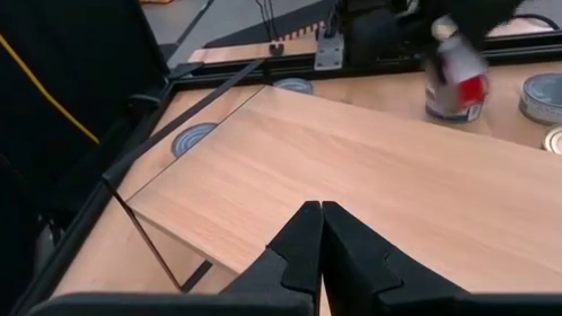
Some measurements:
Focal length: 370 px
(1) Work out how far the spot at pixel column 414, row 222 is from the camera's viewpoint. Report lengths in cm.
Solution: 24.5 cm
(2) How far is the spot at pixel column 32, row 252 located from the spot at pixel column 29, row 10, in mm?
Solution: 951 mm
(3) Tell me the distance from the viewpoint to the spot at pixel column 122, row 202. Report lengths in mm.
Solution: 308 mm
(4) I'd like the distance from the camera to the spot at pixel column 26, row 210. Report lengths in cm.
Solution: 156.5 cm
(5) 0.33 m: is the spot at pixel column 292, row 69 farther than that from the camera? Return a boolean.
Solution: true
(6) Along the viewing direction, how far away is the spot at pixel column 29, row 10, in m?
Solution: 1.387 m
